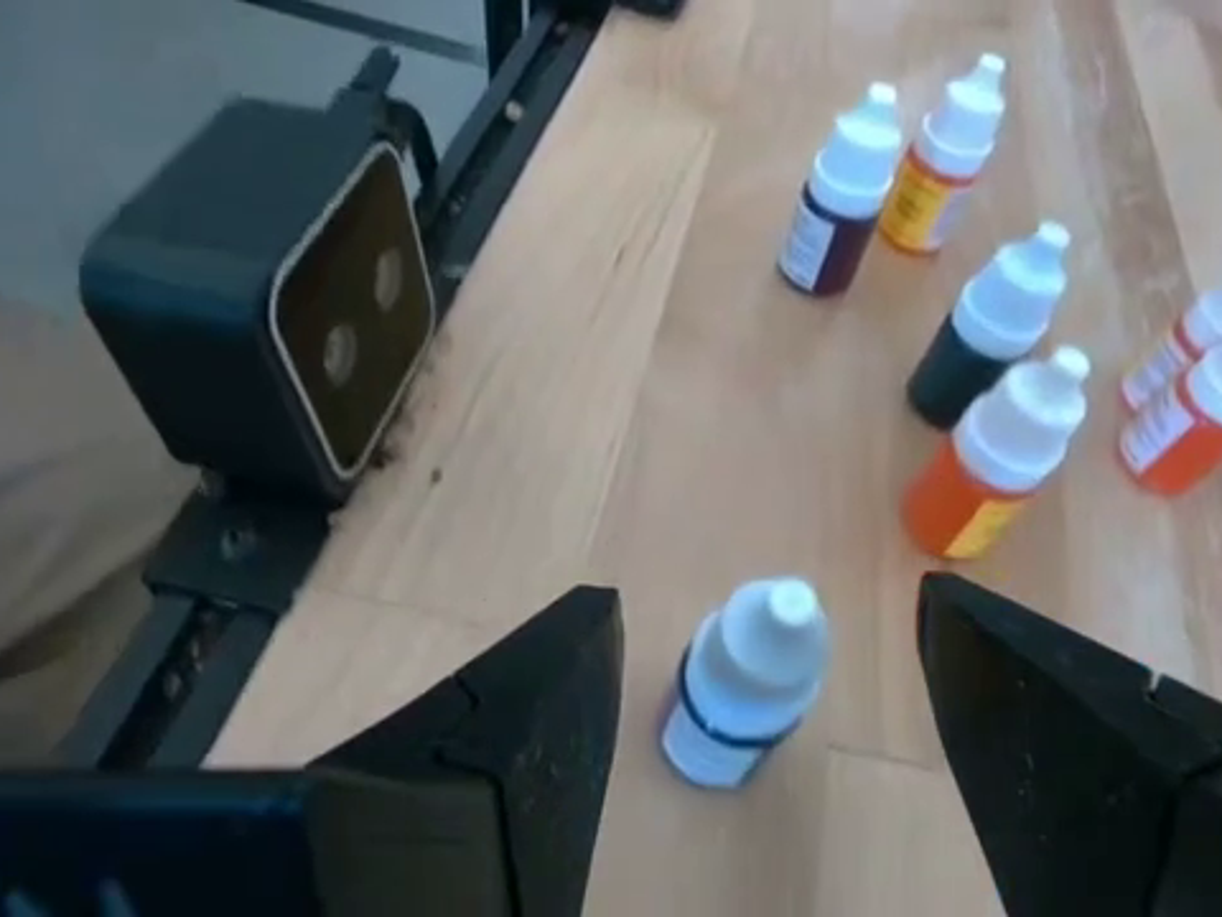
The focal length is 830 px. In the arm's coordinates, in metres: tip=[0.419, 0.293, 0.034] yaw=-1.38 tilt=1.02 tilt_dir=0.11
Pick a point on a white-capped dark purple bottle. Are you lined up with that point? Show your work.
White-capped dark purple bottle: pixel (742, 681)
Spot straight below the gripper: (773, 602)
Gap right in the picture ~ -0.004 m
Gap up in the picture ~ -0.009 m
Picture right, in the arm's axes = (cos(yaw), sin(yaw)) = (cos(-1.38), sin(-1.38)) = (0.190, -0.982)
Picture up, in the arm's axes = (-sin(yaw), cos(yaw)) = (0.982, 0.190)
Move = gap right * picture right + gap up * picture up = -0.004 * (0.190, -0.982) + (-0.009) * (0.982, 0.190) = (-0.010, 0.002) m
Target = tip + move = (0.419, 0.293) + (-0.010, 0.002) = (0.409, 0.295) m
Length of the move = sqrt((-0.010)**2 + 0.002**2) = 0.010 m
Lined up (within 0.02 m)? 0.010 < 0.02, so yes
